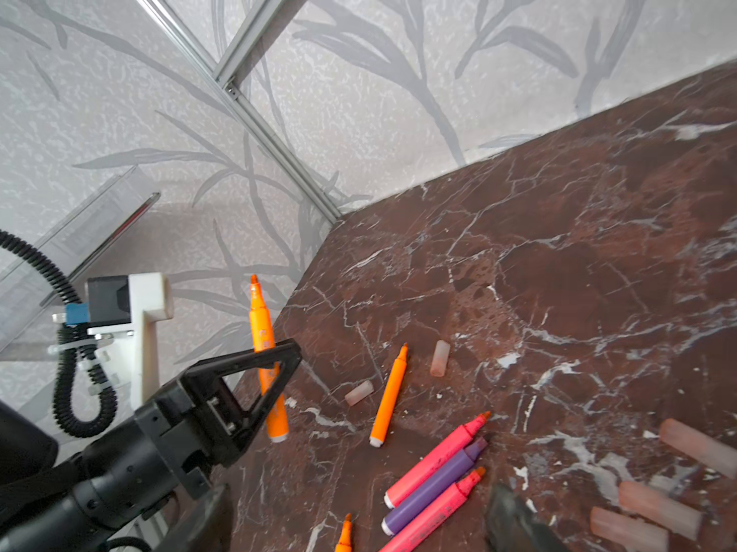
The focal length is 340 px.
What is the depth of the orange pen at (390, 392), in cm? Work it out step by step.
Real size: about 12.0 cm
Endpoints: (374, 446), (405, 343)
Size in the image = sqrt((405 - 374)^2 + (446 - 343)^2) = 108 px
Depth = focal length * real size / size in the image = 340 * 12.0 / 108 = 37.8 cm
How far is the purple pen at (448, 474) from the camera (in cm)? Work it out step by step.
Real size: about 11.7 cm
Endpoints: (384, 531), (486, 441)
Size in the image = sqrt((486 - 384)^2 + (531 - 441)^2) = 136 px
Depth = focal length * real size / size in the image = 340 * 11.7 / 136 = 29.2 cm
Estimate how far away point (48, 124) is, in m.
0.58
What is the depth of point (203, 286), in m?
0.74
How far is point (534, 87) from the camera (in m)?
0.51
